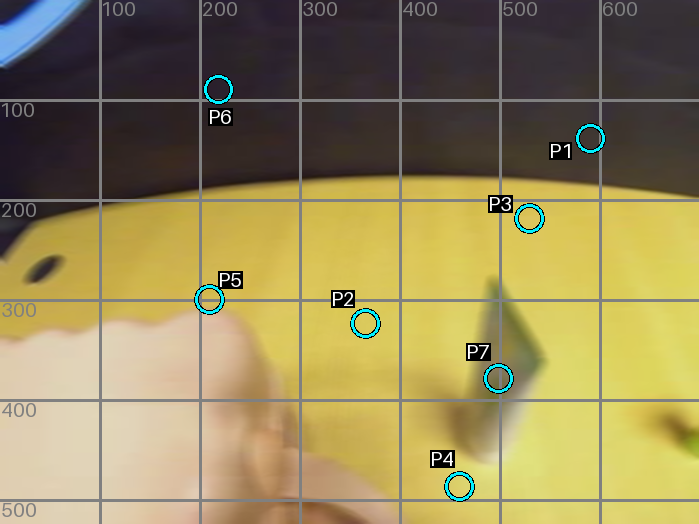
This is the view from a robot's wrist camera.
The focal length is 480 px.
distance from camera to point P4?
26.9 cm

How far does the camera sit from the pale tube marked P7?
22.2 cm

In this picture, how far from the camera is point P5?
44.2 cm

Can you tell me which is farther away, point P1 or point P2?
Point P1

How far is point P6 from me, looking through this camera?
45.1 cm

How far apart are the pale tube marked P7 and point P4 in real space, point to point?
10.9 cm

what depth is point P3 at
47.2 cm

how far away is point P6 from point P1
39.2 cm

